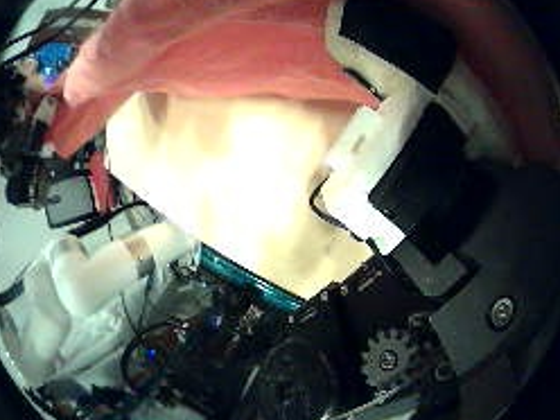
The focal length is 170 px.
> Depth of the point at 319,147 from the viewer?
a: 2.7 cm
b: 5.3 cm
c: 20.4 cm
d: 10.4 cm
c: 20.4 cm
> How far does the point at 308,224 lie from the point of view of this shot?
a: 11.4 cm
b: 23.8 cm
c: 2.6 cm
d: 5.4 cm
b: 23.8 cm
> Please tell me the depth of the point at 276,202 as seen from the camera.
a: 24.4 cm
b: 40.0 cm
a: 24.4 cm
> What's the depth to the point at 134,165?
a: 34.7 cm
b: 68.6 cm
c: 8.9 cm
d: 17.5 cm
a: 34.7 cm
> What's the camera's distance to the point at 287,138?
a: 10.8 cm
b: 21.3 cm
b: 21.3 cm
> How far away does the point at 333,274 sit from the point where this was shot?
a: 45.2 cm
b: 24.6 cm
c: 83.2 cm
b: 24.6 cm
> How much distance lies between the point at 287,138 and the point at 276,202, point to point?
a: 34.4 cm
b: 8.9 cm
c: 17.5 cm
b: 8.9 cm
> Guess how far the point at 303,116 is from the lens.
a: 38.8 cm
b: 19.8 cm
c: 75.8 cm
b: 19.8 cm
